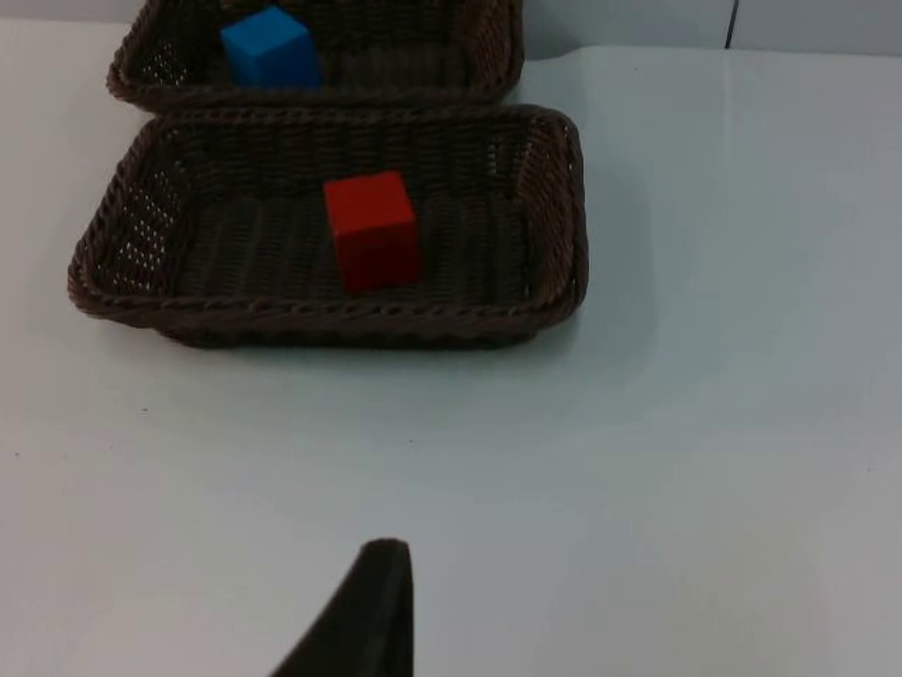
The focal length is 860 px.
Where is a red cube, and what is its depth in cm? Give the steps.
Pixel: (371, 212)
Endpoints: (365, 176), (382, 286)
Size in pixels = √((382 - 365)² + (286 - 176)²) = 111 px
Real size ≈ 6.8 cm
Distance = focal length × real size / size in pixels = 860 × 6.8 / 111 = 52.7 cm
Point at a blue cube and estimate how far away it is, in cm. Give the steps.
Pixel: (271, 50)
Endpoints: (232, 67), (312, 41)
Size in pixels = √((312 - 232)² + (67 - 41)²) = 84 px
Real size ≈ 6.3 cm
Distance = focal length × real size / size in pixels = 860 × 6.3 / 84 = 64.5 cm
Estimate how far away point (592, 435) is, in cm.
46.9
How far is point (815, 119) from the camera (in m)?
0.645
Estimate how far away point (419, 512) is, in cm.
44.3
